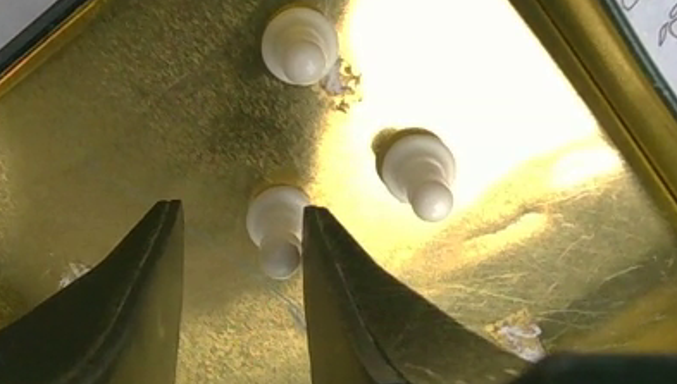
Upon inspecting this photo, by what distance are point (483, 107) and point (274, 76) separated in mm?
46

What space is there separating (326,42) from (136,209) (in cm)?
5.9

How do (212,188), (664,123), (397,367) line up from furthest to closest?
(212,188)
(664,123)
(397,367)

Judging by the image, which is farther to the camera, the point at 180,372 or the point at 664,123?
the point at 180,372

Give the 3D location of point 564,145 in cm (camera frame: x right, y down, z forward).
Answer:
(4.9, -1.1, 16.9)

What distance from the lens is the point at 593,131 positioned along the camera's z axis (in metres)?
0.168

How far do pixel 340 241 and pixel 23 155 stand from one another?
8.4cm

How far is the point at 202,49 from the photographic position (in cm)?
15.5

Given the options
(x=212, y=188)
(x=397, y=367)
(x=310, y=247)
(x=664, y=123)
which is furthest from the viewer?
(x=212, y=188)

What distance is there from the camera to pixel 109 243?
6.72 inches

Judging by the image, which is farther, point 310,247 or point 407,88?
point 407,88

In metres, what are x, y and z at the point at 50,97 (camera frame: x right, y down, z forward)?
(-0.064, -0.021, 0.157)

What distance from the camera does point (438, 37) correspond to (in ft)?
0.516

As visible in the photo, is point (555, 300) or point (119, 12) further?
point (555, 300)

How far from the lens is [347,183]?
0.553ft

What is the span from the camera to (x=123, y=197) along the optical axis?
0.546 feet

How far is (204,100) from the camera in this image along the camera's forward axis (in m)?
0.159

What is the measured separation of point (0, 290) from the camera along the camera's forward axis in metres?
0.173

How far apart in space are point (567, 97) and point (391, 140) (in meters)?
0.039

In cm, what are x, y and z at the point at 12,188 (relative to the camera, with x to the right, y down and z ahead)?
(-7.5, -0.1, 16.4)

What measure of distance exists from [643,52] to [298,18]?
6.6 cm

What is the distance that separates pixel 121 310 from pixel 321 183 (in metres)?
0.084

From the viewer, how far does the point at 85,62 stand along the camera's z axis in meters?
0.154
